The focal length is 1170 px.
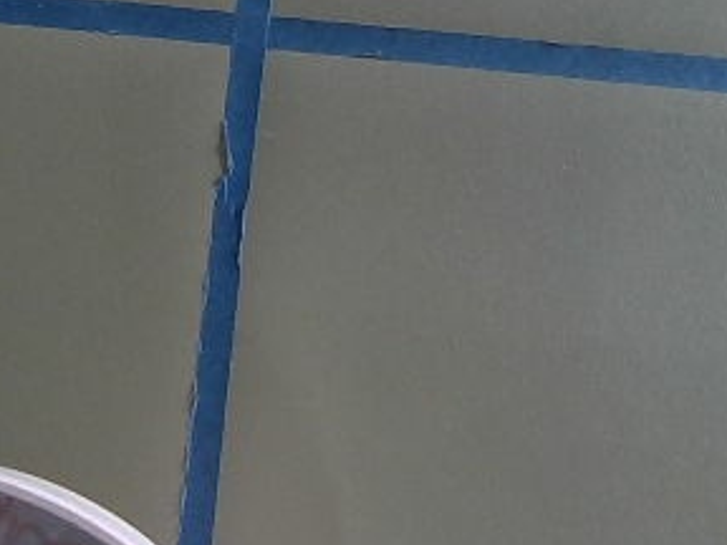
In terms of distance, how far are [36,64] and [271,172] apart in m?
0.078

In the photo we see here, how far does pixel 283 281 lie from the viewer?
1.128 feet

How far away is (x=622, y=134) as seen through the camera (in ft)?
1.139

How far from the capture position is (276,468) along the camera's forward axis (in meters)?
0.345

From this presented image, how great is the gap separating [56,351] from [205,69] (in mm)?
95

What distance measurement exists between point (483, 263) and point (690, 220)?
0.061 metres

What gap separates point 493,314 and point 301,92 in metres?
0.086

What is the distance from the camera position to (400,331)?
0.346 metres

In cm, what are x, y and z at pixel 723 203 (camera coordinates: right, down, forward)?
(10.4, -2.1, 34.9)

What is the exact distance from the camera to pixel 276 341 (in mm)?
344

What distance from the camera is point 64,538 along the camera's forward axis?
276 millimetres

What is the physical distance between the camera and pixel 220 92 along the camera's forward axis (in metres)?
0.342

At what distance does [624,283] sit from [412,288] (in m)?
0.061

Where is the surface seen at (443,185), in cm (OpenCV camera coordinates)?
(2.3, -2.6, 34.5)

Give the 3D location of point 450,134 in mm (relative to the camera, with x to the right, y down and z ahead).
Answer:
(25, -41, 345)

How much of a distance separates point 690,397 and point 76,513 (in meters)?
0.187

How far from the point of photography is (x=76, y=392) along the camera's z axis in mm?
342

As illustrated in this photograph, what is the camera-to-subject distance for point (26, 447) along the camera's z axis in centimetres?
34.2
